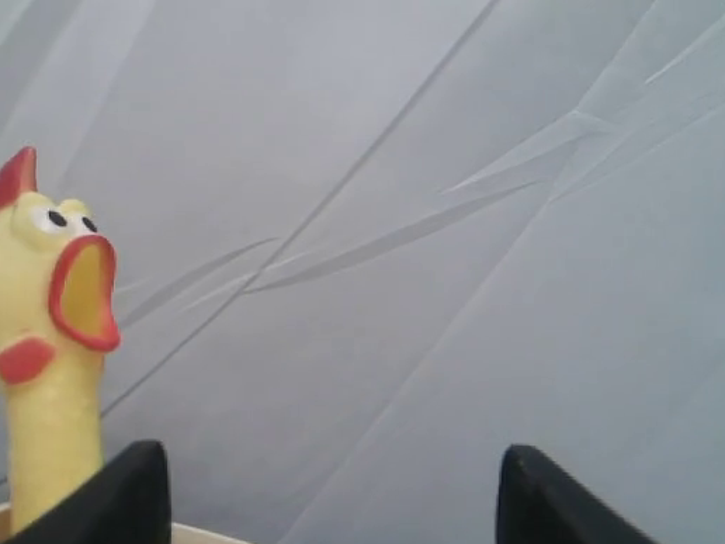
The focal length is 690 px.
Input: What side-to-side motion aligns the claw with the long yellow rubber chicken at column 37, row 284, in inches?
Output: Looks like 3.5 in left.
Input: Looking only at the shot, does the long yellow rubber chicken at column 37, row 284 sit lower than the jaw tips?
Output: No.
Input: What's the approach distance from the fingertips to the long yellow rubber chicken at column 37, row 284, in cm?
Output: Around 9.7 cm forward.
